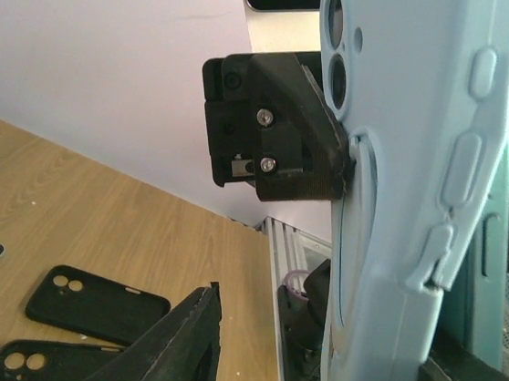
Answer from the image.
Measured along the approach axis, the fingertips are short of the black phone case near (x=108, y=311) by 9.6 in.
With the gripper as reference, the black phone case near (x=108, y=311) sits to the left.
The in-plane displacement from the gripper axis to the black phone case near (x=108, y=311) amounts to 8.6 in to the left and 10.0 in down.
